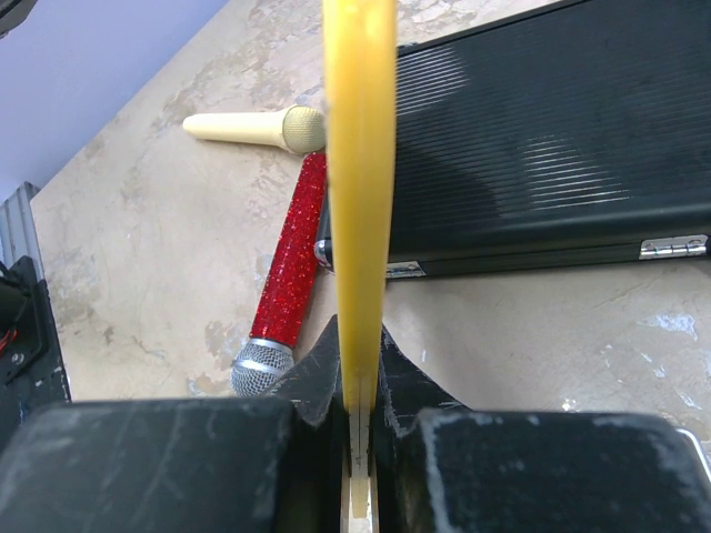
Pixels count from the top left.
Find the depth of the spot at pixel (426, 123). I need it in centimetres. 33.2
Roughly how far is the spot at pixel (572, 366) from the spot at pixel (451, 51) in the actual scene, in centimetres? 25.8
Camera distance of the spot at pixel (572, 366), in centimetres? 27.5
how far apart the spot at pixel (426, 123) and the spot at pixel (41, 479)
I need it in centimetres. 33.5
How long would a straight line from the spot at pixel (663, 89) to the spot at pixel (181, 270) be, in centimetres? 45.6
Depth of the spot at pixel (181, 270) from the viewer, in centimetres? 48.3
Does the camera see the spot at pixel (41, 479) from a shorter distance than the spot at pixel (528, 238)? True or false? True
